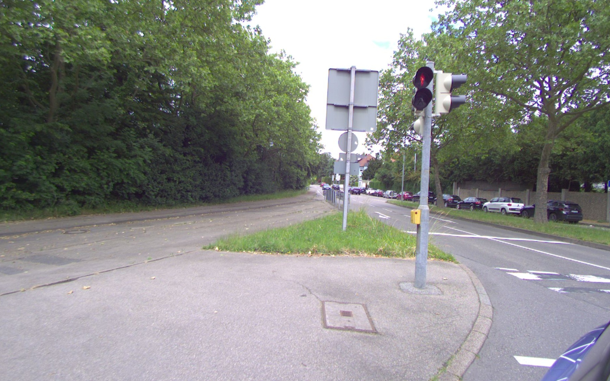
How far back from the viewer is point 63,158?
13.3m

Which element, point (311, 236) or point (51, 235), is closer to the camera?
point (311, 236)

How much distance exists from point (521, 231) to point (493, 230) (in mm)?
1544

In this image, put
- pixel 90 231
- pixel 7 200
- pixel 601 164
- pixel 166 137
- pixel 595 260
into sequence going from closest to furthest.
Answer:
pixel 595 260
pixel 90 231
pixel 7 200
pixel 166 137
pixel 601 164

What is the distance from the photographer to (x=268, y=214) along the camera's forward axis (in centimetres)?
1723

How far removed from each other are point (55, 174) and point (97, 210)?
209 cm

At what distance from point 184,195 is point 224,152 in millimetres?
4101

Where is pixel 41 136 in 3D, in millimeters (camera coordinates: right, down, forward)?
(-10065, -1986, 12849)

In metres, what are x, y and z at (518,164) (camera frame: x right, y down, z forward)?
(20.47, -2.47, 34.00)

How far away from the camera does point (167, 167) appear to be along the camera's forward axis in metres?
18.0

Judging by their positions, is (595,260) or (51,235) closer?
(595,260)

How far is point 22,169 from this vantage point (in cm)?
1188

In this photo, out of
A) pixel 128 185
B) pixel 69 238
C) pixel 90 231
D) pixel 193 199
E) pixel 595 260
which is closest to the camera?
pixel 595 260

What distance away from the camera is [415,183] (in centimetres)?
5844

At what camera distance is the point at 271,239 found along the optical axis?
7.76 meters

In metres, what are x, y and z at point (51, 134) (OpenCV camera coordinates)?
(-9.78, -2.08, 12.98)

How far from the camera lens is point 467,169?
43.3 meters

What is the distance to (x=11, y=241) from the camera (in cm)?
892

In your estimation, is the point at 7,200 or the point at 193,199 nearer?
the point at 7,200

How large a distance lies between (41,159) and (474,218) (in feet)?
68.1

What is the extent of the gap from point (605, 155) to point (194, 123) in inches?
1133

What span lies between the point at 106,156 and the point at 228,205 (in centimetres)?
813

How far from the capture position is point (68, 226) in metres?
11.4
